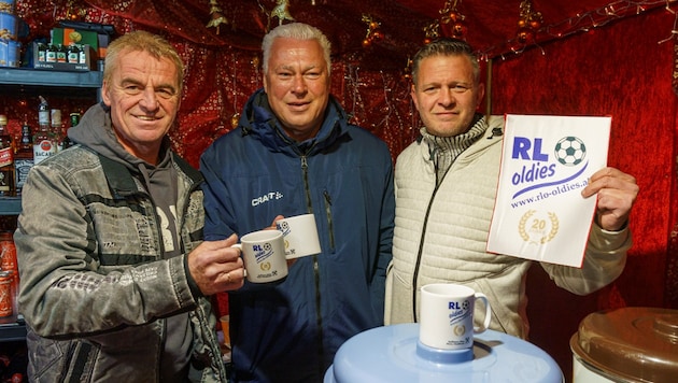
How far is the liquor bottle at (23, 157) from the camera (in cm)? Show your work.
Edges: (21, 123), (21, 191)
Real size ~ 31.8 cm
Size in pixels = 191 - 123 = 68 px
Focal length ~ 480 px
Depth = focal length * real size / size in pixels = 480 * 31.8 / 68 = 224.5 cm
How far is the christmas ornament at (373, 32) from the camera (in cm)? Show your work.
Edges: (365, 14), (366, 46)
Real size ~ 21.4 cm
Size in pixels = sqrt((366 - 365)**2 + (46 - 14)**2) = 32 px
Depth = focal length * real size / size in pixels = 480 * 21.4 / 32 = 321.0 cm
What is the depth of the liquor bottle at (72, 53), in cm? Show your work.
Edges: (73, 43), (72, 63)
Real size ~ 9.0 cm
Size in pixels = sqrt((73 - 72)**2 + (63 - 43)**2) = 20 px
Depth = focal length * real size / size in pixels = 480 * 9.0 / 20 = 216.0 cm
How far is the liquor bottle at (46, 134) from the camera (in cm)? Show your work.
Edges: (41, 96), (41, 161)
Real size ~ 30.6 cm
Size in pixels = 161 - 96 = 65 px
Depth = focal length * real size / size in pixels = 480 * 30.6 / 65 = 226.0 cm
